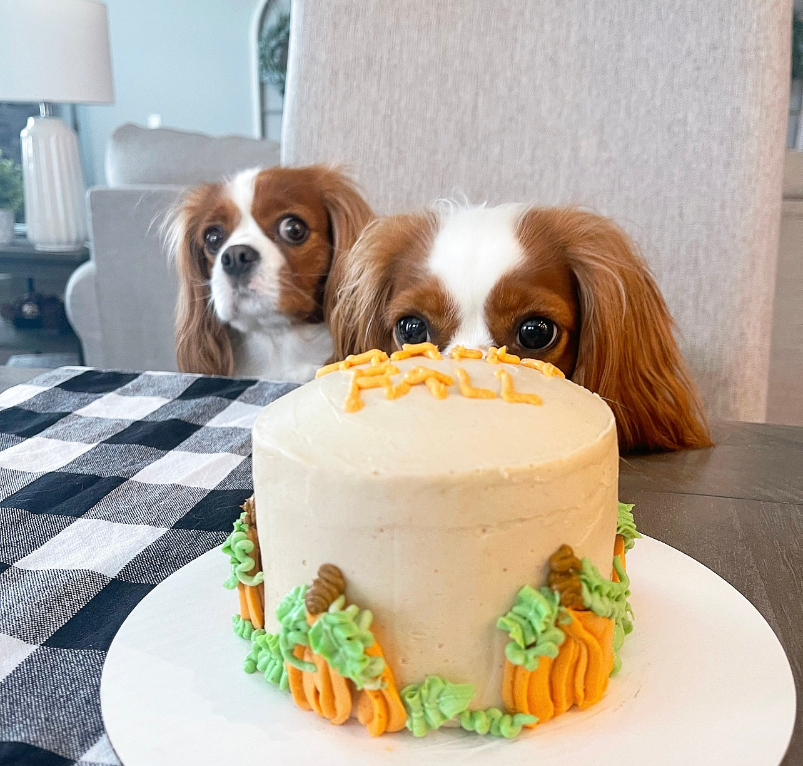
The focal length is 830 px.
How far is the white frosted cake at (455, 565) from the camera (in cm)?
38.8
